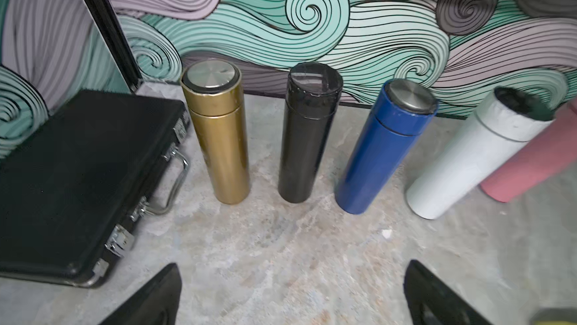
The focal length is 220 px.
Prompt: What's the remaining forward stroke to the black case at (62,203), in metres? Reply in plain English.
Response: In the pointing direction, the distance still to close between the jaws and the black case at (62,203) is 0.165m.

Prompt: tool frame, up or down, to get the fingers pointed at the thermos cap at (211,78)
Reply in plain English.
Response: In the tool frame, the vertical direction toward the thermos cap at (211,78) is up.

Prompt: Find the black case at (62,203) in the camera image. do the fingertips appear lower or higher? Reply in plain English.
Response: The fingertips are lower in the camera image.

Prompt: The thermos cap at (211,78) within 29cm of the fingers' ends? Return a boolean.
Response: True

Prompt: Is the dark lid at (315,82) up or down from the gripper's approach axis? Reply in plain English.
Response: In the gripper's frame, pointing straight at the dark lid at (315,82) requires the gripper to move up.

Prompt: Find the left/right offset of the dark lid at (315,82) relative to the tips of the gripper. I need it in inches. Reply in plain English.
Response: The side-to-side move that centers the gripper on the dark lid at (315,82) is 1.0in to the right.

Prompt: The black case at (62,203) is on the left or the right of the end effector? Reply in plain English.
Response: In the photo, the black case at (62,203) is found to the left of the gripper.

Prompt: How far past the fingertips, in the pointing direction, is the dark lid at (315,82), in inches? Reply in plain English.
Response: The fingertips would draw level with the dark lid at (315,82) after a forward move of 7.1in.

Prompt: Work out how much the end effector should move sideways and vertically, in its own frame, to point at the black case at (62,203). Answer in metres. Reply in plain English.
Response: The sideways and vertical offset from the gripper's axis to the black case at (62,203) is 0.305m to the left and 0.112m down.

